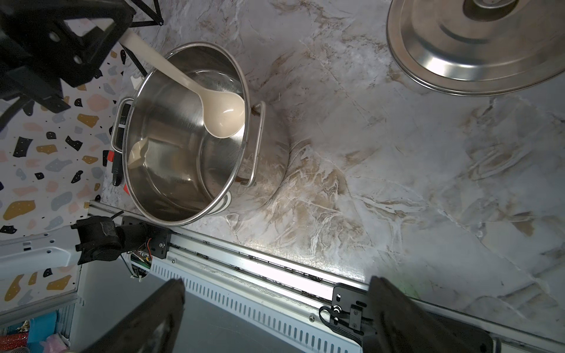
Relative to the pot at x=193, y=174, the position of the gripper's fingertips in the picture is lower.
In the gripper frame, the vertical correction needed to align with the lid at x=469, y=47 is 11.6 cm up.
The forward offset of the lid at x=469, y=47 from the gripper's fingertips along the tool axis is 27.3 cm.
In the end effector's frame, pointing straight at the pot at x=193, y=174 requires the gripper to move down.
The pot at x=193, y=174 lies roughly 41.4 cm from the fingertips.
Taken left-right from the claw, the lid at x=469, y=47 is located 27.5 cm right.
